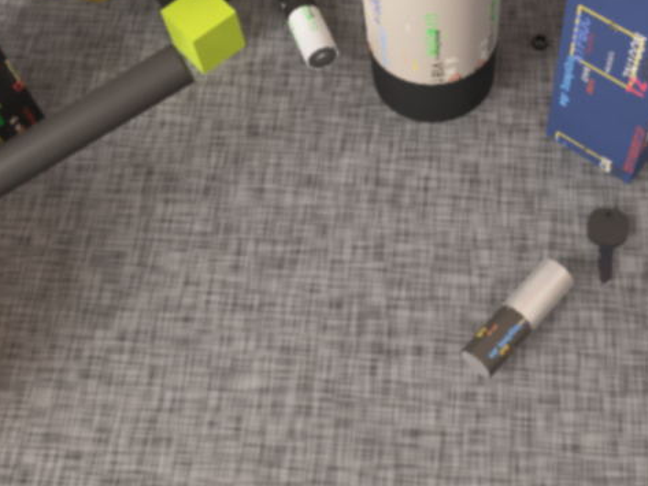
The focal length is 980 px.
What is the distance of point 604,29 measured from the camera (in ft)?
1.53

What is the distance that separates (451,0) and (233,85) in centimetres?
17.7

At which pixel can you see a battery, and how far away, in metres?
(304, 18), 0.609 metres

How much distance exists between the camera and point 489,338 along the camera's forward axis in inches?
19.71

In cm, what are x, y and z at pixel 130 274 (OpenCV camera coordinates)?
(-10.9, 1.8, 56.6)

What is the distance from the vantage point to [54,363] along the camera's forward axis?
546 millimetres

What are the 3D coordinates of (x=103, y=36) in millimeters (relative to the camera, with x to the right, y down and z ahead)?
(-143, -135, 647)

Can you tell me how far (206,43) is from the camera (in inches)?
23.76

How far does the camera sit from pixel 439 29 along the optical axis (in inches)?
20.06

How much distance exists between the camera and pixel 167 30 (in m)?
0.64

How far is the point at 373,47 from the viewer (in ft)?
1.83

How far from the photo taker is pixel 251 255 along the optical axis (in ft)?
1.84
